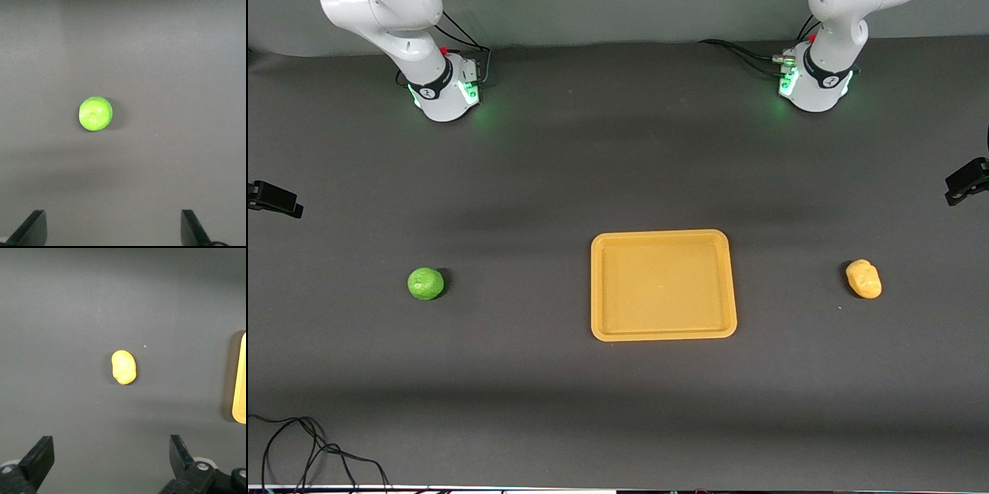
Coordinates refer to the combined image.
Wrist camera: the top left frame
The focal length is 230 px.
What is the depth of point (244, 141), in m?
0.582
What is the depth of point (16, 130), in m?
0.568
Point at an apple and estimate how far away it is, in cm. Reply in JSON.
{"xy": [95, 113], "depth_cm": 48.9}
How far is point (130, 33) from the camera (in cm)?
51.4
